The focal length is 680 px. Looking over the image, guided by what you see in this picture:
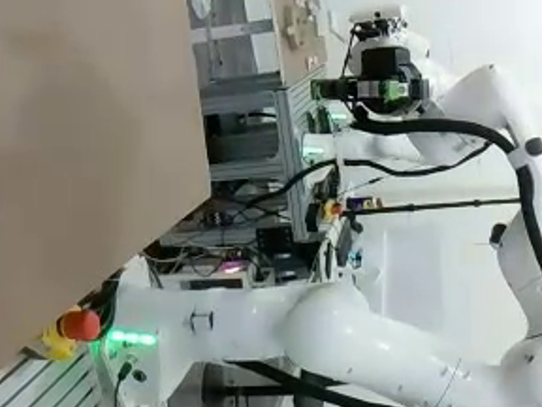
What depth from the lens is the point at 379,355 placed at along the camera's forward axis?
878mm

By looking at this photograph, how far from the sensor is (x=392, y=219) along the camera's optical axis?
156.73 inches

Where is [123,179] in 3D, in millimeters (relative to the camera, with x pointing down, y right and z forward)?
(-31, -182, 833)

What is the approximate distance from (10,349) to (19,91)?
0.247 meters

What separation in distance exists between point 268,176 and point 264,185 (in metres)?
0.134

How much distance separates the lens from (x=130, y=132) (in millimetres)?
858

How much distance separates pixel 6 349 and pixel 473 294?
3863 mm

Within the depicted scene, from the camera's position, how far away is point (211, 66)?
3.406 m

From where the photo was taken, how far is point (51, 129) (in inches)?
26.61

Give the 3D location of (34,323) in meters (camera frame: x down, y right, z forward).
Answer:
(0.113, -0.227, 0.623)

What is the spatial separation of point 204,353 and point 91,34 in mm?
501

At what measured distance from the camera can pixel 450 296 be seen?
4134 mm

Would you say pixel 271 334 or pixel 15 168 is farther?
pixel 271 334

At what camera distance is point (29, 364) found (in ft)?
2.667

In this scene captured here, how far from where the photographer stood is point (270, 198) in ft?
8.772

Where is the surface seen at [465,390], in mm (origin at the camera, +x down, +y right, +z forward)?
(244, 266, 870)

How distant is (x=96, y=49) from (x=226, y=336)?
0.447 meters

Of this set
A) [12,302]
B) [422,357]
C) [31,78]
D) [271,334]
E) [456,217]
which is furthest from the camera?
[456,217]

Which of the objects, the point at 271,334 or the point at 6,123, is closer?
the point at 6,123

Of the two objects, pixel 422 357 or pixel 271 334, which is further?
pixel 271 334

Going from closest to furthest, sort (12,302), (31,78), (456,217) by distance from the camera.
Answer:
1. (12,302)
2. (31,78)
3. (456,217)

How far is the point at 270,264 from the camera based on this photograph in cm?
322.4

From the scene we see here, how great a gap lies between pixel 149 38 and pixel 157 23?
0.122 ft
